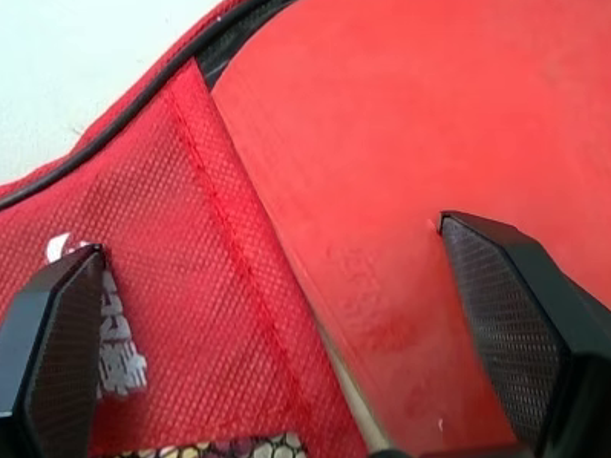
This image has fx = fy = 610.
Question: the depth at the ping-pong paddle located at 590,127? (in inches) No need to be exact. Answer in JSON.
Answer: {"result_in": 5}

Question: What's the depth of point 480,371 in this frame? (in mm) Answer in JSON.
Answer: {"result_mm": 123}

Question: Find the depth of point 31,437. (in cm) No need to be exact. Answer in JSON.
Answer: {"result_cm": 8}

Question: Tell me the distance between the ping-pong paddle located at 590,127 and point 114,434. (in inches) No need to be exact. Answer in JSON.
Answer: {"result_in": 5}

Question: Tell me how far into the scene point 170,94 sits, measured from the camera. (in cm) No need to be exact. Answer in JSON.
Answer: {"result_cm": 14}

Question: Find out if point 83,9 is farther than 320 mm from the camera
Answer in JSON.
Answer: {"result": false}

